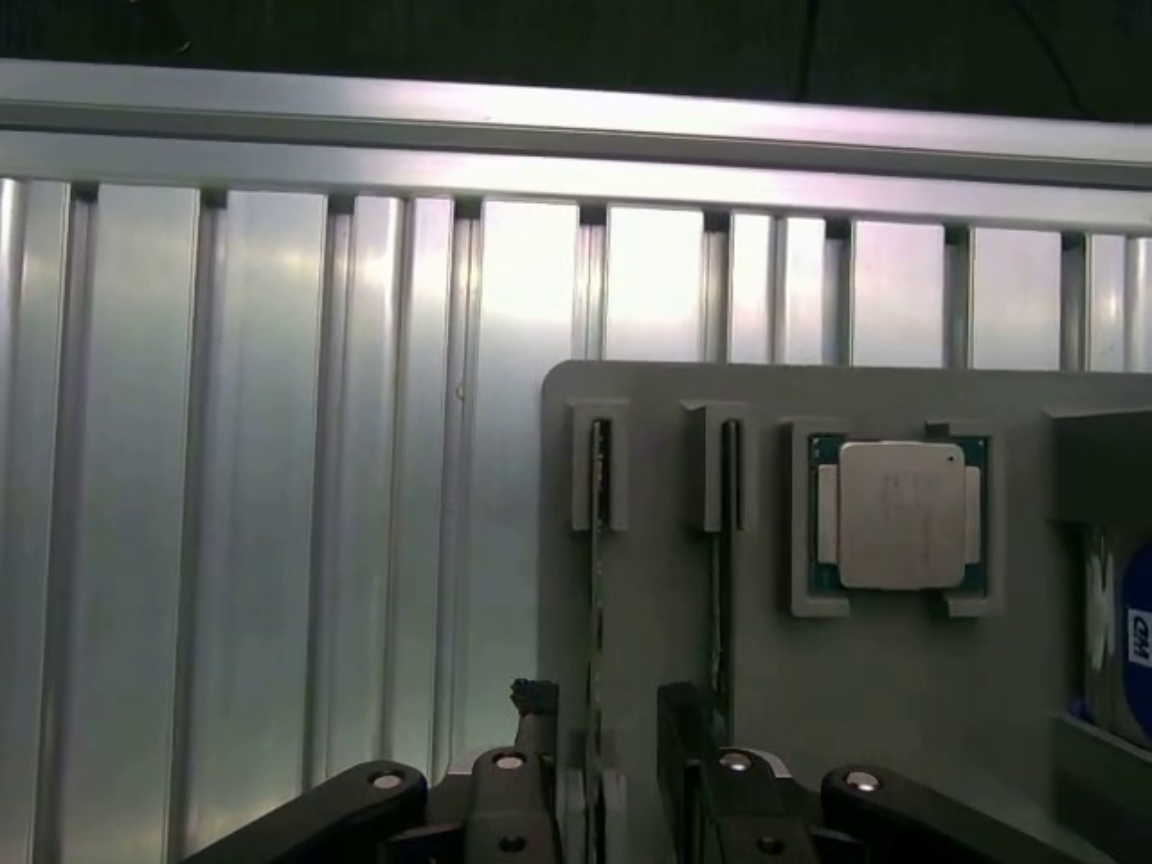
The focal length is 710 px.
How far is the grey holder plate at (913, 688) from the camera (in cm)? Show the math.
Actual size ≈ 16.8 cm
Edge pixels: (540, 611), (1078, 621)
Size in pixels = √((1078 - 540)² + (621 - 611)²) = 538 px
Depth = focal length · actual size / size in pixels = 710 · 16.8 / 538 = 22.2 cm
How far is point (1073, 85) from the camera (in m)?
1.147
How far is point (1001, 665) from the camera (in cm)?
21.8
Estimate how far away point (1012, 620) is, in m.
0.219
